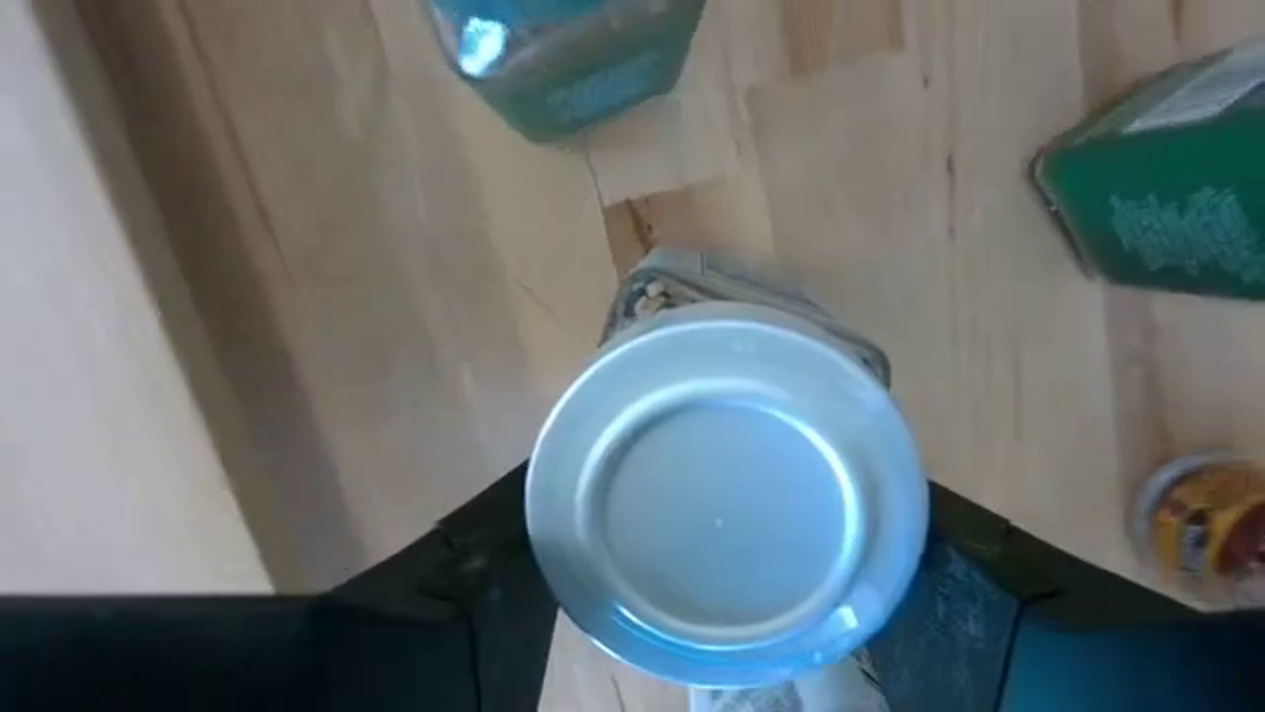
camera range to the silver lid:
7.2cm.
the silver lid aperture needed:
4.5cm.
